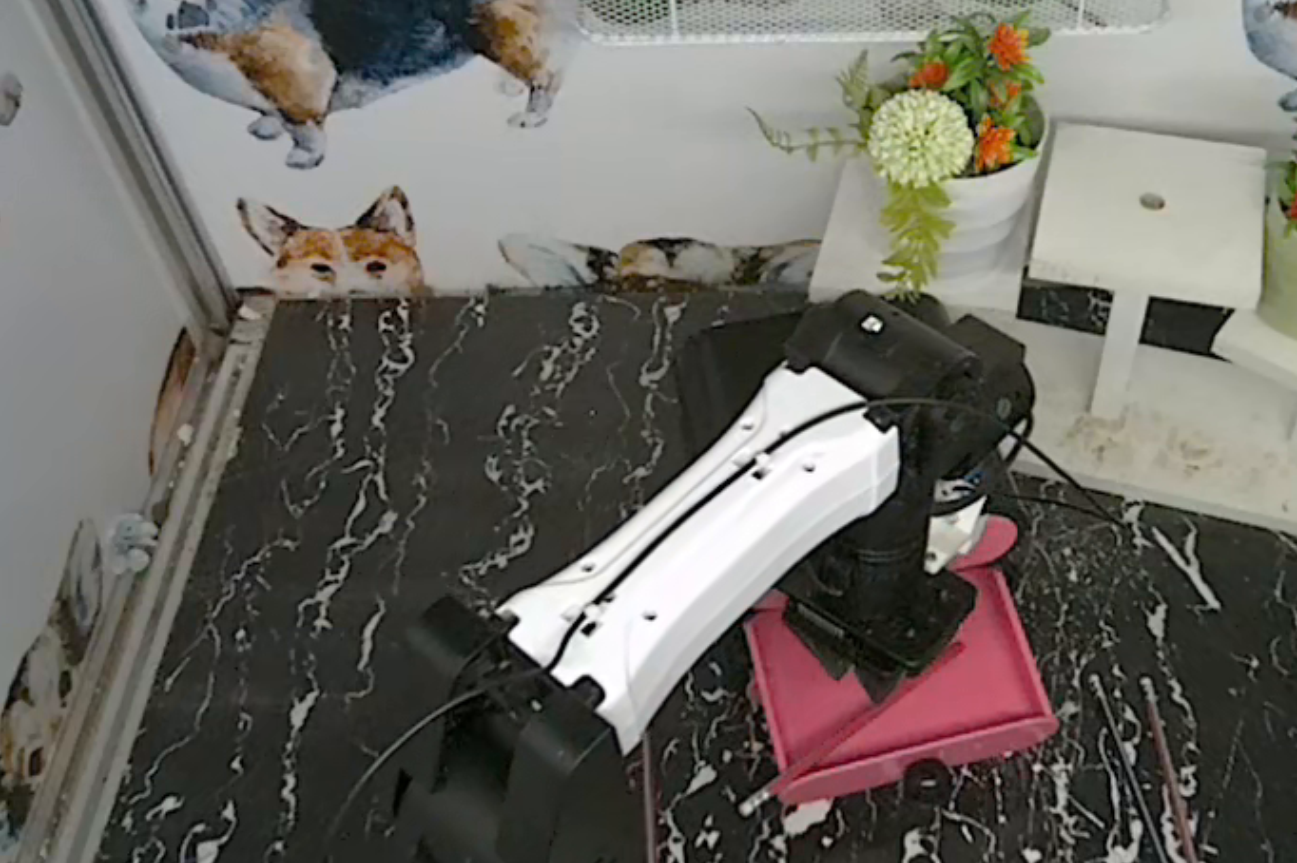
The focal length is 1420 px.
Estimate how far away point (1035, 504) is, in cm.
110.0
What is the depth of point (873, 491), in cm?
61.9
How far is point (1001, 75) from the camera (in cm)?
90.3
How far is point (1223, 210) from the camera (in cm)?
97.3
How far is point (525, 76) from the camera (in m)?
1.110
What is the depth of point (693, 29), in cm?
92.7
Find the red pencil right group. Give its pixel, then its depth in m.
(1185, 843), 0.917 m
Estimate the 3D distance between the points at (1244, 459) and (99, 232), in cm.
93.6
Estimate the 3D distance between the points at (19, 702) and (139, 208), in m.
0.402
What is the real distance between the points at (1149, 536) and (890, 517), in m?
0.447
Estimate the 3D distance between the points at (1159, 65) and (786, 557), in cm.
68.7
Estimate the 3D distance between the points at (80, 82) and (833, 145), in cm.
57.6
